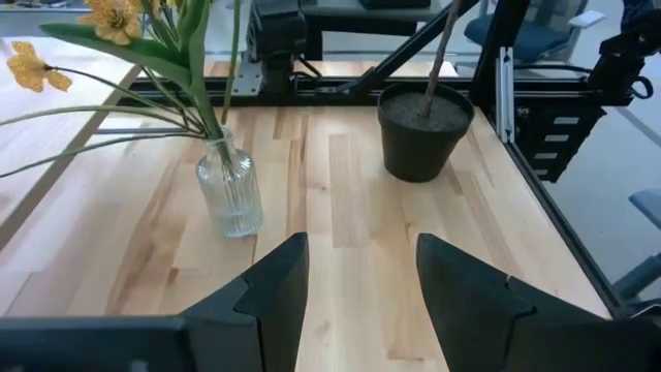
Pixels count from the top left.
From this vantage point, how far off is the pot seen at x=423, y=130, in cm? 39.4 centimetres.
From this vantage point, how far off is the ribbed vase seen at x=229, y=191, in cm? 34.3 centimetres.
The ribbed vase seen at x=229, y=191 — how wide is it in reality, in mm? 56 millimetres.
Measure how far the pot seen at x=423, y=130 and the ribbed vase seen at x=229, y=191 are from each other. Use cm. 23.0 centimetres.
